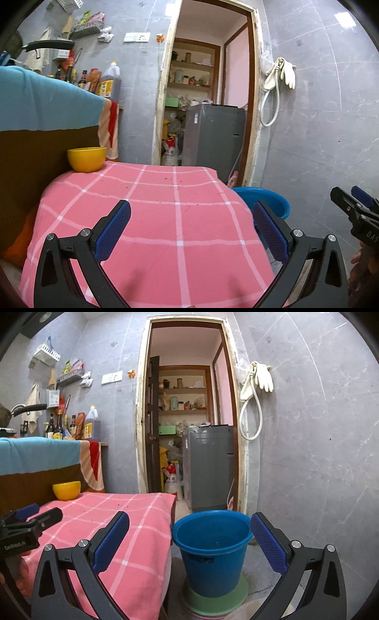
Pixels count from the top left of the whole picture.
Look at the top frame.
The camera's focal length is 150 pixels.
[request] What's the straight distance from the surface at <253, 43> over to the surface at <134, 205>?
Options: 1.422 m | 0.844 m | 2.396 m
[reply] 1.422 m
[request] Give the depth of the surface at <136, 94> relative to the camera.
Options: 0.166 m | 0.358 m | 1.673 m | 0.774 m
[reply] 0.774 m
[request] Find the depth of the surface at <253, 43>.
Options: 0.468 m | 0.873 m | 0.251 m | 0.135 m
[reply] 0.873 m
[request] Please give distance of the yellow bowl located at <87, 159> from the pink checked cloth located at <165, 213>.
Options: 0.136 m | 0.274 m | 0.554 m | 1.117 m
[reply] 0.274 m
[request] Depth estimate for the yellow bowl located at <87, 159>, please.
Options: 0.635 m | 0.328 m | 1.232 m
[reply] 0.328 m
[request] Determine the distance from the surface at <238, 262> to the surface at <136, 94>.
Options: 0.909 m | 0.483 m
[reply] 0.909 m
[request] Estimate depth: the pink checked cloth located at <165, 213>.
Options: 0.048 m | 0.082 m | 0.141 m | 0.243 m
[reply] 0.243 m
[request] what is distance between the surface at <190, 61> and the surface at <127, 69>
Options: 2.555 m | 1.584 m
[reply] 1.584 m
